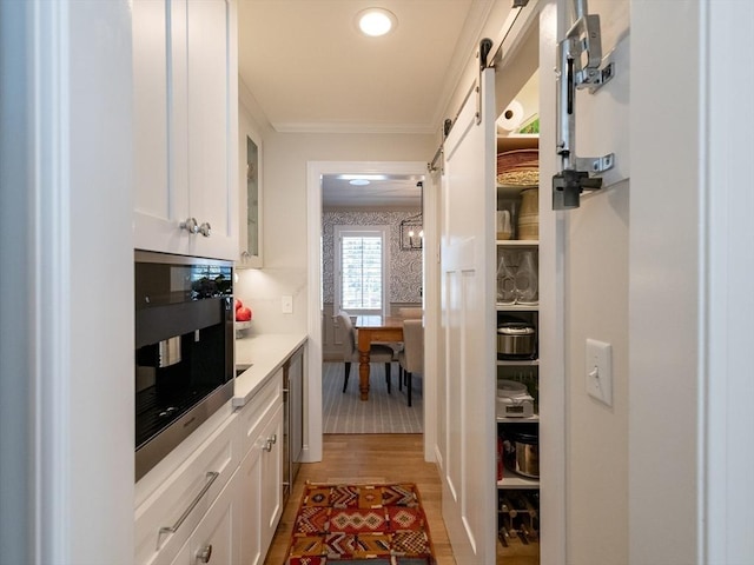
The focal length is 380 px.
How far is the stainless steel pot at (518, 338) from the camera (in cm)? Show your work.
Edges: (496, 340), (536, 340)
Real size: about 18.7 cm
Size in the image = 536 - 496 = 40 px
Distance = focal length * real size / size in the image = 380 * 18.7 / 40 = 177.7 cm
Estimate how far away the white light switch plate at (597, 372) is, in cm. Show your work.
Edges: (598, 340), (599, 401)
Real size: about 11.7 cm
Size in the image = sqrt((599 - 598)^2 + (401 - 340)^2) = 61 px
Distance = focal length * real size / size in the image = 380 * 11.7 / 61 = 72.9 cm
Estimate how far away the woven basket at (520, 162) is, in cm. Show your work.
Edges: (496, 162), (538, 158)
Real size: about 19.5 cm
Size in the image = sqrt((538 - 496)^2 + (162 - 158)^2) = 42 px
Distance = focal length * real size / size in the image = 380 * 19.5 / 42 = 176.4 cm
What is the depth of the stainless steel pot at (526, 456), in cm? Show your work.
Edges: (525, 433), (525, 477)
Real size: about 20.4 cm
Size in the image = 477 - 433 = 44 px
Distance = focal length * real size / size in the image = 380 * 20.4 / 44 = 176.2 cm
